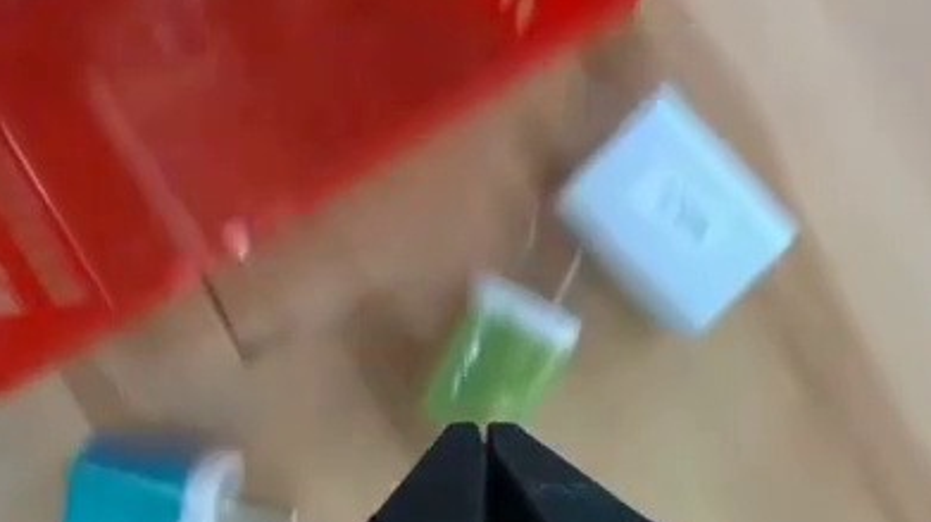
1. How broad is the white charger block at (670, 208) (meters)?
0.050 m wide.
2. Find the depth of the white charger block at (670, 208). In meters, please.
The camera is 0.188 m from the white charger block at (670, 208).
